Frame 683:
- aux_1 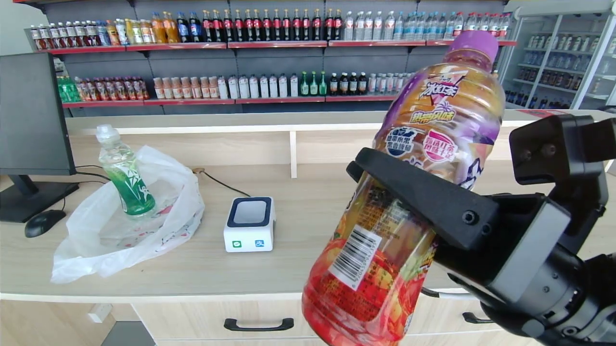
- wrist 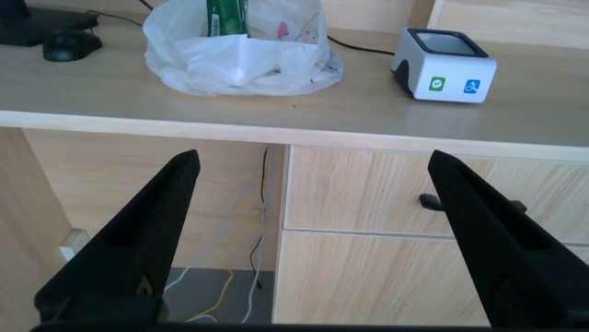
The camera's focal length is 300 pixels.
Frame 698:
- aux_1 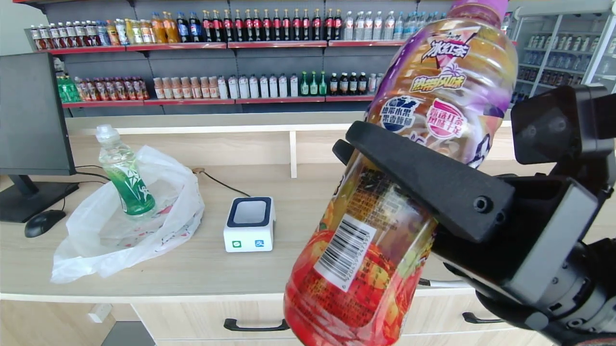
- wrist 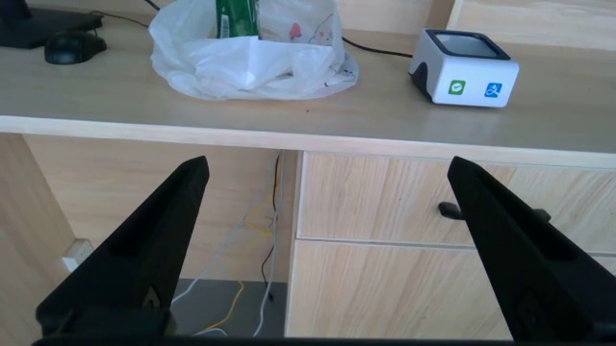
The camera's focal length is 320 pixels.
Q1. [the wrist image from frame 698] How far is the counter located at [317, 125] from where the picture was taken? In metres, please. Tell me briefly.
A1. Roughly 0.31 m.

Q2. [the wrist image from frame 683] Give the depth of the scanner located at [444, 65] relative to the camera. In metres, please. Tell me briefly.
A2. The depth is 0.35 m.

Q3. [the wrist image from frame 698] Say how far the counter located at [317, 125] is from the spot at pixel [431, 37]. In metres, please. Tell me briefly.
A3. About 0.21 m, straight-line.

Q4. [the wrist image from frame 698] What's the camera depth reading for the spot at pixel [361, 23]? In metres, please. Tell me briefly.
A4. It's about 0.69 m away.

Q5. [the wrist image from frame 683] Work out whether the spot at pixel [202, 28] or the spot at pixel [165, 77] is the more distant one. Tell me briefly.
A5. It's the spot at pixel [202, 28].

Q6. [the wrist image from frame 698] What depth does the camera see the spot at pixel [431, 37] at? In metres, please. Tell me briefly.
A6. It's roughly 0.40 m from the lens.

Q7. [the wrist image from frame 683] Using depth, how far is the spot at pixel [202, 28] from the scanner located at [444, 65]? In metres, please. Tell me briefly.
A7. Approximately 0.34 m.

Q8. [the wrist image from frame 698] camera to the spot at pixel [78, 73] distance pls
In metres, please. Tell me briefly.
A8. I'd estimate 0.39 m.

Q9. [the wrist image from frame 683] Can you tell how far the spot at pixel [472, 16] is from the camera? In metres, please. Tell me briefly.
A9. The depth is 0.69 m.

